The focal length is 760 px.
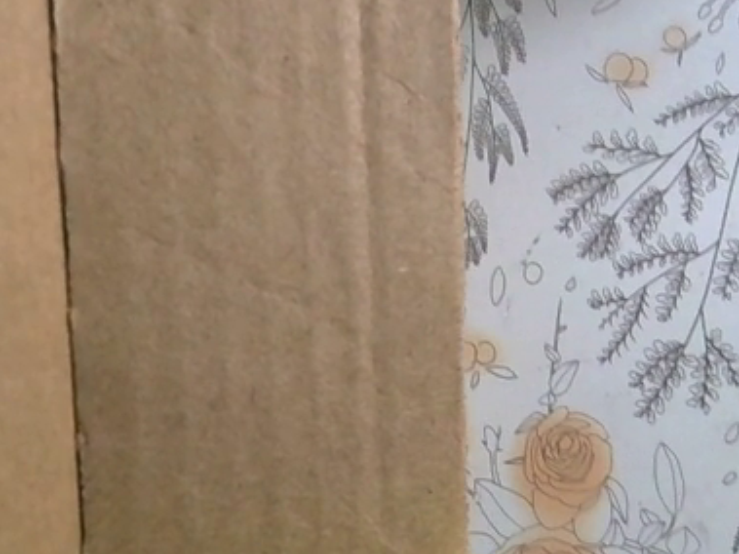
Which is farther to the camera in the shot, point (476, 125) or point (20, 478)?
point (476, 125)

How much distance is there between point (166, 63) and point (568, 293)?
0.190 metres

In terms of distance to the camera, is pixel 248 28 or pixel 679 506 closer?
pixel 248 28

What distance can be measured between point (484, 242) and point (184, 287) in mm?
179

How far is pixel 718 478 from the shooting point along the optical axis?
0.230 meters

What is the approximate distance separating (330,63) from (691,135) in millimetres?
208

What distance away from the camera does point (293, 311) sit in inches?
2.49

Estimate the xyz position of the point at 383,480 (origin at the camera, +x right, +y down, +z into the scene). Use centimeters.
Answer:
(0.1, 1.8, 6.7)

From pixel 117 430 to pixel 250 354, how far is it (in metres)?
0.012

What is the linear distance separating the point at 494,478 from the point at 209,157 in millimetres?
182

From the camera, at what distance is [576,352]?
0.231m

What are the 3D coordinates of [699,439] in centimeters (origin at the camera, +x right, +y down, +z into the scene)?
(9.6, 4.8, 23.1)

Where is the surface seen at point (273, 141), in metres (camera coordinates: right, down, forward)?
(-0.008, -0.011, 0.062)

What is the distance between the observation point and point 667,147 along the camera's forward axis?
0.243m

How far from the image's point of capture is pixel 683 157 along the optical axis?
243mm

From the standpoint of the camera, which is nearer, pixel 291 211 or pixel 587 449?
pixel 291 211

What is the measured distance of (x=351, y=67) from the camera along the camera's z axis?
0.065 meters

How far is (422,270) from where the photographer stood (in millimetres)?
67

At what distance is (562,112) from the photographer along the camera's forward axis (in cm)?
24.1

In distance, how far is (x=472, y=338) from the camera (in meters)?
0.227

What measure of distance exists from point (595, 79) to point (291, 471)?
8.24 inches
